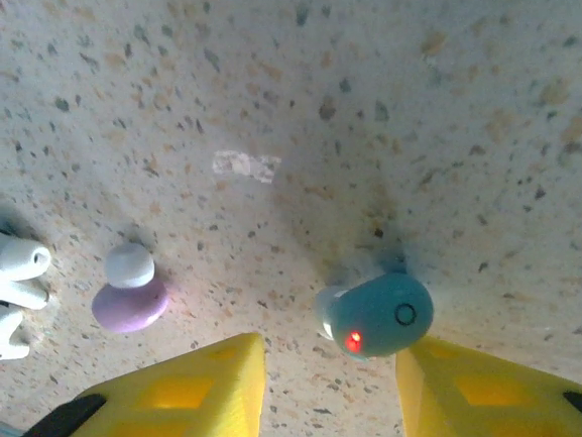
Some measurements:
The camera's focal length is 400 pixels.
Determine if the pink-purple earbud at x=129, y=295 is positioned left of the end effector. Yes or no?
yes
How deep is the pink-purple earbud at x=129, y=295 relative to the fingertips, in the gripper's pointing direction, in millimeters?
13
